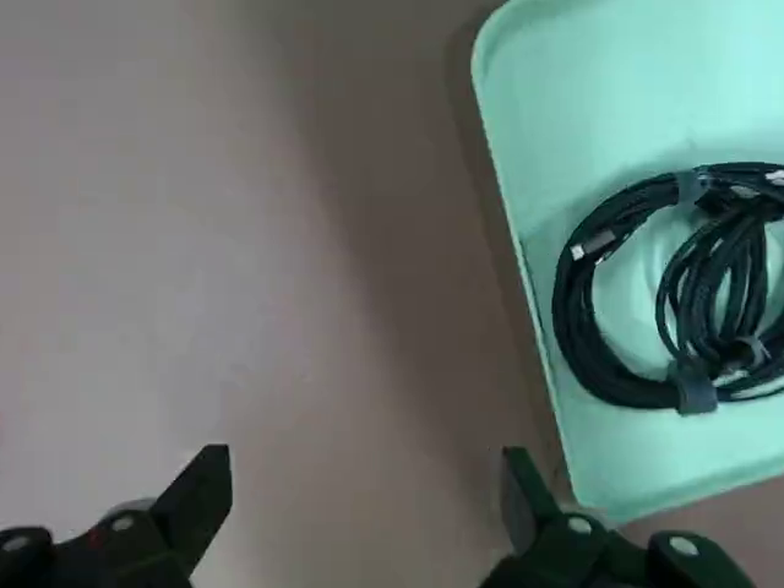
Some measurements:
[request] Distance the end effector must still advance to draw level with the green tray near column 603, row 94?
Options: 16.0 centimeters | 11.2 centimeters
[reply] 16.0 centimeters
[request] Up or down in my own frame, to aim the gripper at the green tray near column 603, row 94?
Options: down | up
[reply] up
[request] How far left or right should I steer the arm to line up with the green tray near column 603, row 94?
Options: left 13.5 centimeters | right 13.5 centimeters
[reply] right 13.5 centimeters
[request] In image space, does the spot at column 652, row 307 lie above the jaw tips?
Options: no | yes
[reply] yes
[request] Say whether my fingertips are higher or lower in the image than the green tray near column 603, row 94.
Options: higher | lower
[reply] lower
